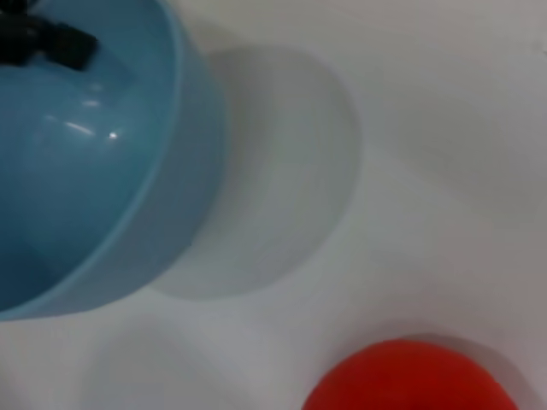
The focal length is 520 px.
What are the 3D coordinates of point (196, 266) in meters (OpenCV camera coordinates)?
(-0.049, 0.036, 0.302)

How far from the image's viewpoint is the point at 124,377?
11.99 inches

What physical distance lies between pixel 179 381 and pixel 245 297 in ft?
0.197

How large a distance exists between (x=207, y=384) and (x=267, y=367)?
0.037 meters

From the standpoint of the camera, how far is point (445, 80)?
275 mm

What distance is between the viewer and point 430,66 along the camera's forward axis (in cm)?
27.9

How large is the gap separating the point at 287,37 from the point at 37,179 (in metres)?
0.176

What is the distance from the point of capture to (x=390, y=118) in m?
0.278

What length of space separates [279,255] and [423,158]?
0.302ft

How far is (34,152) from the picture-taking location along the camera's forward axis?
0.319 meters

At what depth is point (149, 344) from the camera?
30.3 centimetres

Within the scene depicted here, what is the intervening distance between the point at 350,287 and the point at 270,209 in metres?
0.063

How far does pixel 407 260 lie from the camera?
25.8cm

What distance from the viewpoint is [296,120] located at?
11.71 inches

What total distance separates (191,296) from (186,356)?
0.033m

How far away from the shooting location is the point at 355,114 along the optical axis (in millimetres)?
286

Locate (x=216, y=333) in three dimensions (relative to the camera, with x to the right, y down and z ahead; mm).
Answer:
(-35, 71, 288)

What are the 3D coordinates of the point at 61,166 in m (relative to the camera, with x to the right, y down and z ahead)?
(-0.134, -0.025, 0.322)
